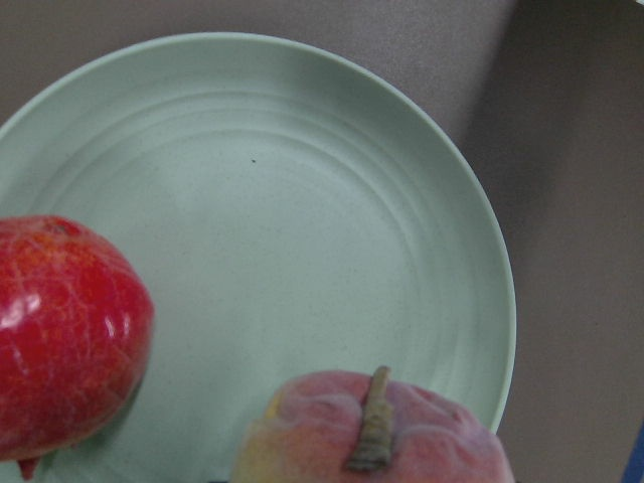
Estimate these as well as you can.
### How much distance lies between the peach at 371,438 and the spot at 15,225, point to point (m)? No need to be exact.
0.12 m.

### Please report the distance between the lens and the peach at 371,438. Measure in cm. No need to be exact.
13 cm.

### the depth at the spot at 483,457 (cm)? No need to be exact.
13 cm.

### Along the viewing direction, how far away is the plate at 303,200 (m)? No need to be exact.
0.21 m.

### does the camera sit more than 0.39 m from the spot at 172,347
No.

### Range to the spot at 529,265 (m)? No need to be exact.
0.22 m.

